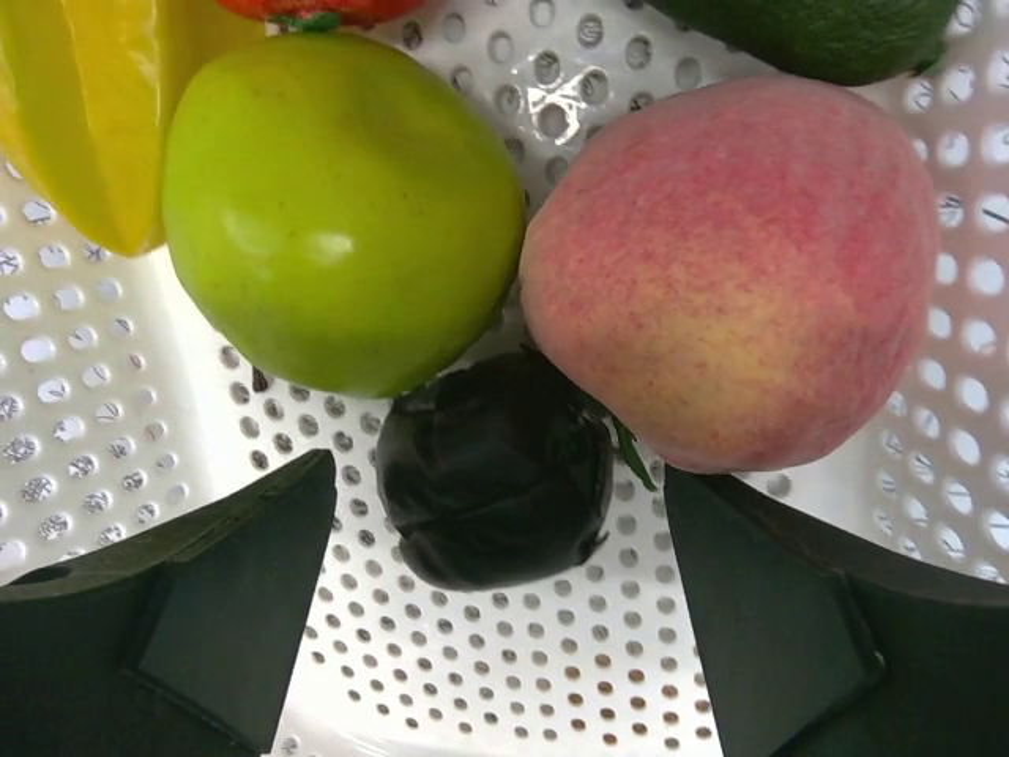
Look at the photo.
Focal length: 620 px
After a horizontal mirror of the image, is the green round fruit at pixel 344,208 found to the right or left of the dark green avocado? -> right
If you scanned the image starting at its right edge, which would you reach last, the pink fruit at pixel 730,256 or the green round fruit at pixel 344,208? -> the green round fruit
Which side of the image is free of the pink fruit at pixel 730,256, left or right? -> left
Turn this picture through a full turn: is the dark green avocado then on the left or right of it? -> right
